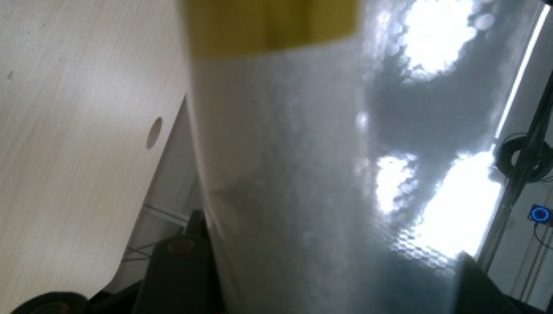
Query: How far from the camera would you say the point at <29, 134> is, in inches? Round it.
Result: 9 in or so.
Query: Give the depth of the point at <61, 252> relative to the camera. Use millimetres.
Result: About 342 mm from the camera.
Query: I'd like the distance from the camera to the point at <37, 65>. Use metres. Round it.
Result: About 0.21 m.
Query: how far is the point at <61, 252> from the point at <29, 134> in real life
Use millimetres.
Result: roughly 175 mm
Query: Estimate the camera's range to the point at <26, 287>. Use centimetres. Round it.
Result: I'd say 29 cm.
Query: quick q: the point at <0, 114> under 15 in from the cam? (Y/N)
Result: Y
